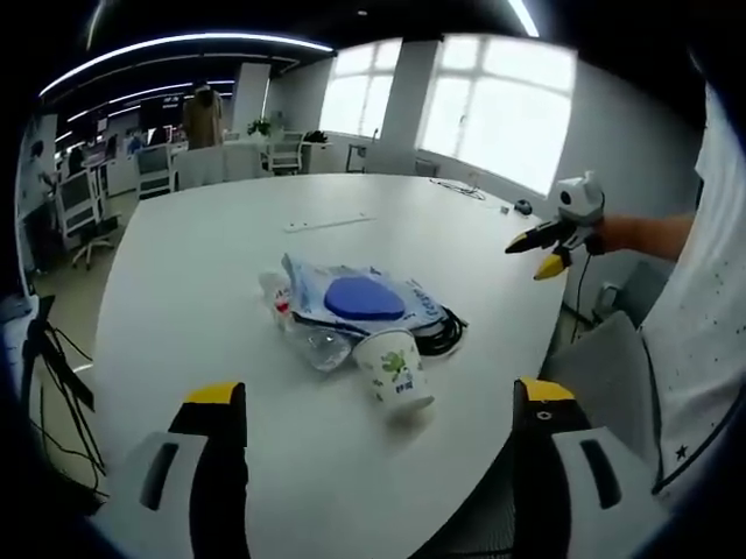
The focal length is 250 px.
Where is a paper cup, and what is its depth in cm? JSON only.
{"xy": [387, 354], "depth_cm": 23.6}
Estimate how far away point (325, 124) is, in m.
3.905
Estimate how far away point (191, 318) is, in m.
0.275
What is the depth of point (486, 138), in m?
2.188
